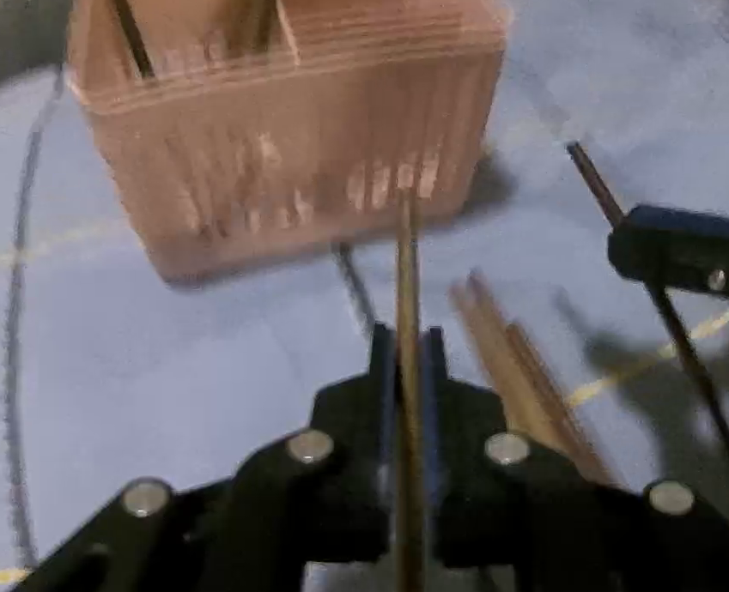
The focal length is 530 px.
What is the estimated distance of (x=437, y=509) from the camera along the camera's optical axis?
0.244ft

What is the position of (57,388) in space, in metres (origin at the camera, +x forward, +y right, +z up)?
(0.199, -0.131, -0.043)

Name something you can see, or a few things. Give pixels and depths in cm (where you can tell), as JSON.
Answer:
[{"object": "pink slotted plastic basket", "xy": [285, 108], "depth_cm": 17.2}, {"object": "brown wooden chopstick", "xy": [410, 263]}]

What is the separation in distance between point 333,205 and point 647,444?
0.17 metres

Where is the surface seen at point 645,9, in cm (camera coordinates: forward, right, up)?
(41.5, 27.8, 27.7)

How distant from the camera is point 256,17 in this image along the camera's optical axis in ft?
0.64

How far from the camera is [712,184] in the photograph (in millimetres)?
280

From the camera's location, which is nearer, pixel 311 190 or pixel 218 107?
pixel 218 107

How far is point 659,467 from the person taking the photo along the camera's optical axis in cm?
18.9

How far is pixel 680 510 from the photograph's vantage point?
0.217 ft

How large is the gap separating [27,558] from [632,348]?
27.1cm

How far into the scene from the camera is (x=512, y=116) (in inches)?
12.28

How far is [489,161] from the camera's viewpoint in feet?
0.93

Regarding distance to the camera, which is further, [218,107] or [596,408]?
[596,408]

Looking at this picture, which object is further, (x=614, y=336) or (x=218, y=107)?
(x=614, y=336)

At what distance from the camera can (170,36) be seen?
0.21m

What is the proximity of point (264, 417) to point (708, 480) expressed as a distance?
188 millimetres

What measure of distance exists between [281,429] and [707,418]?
0.602 feet
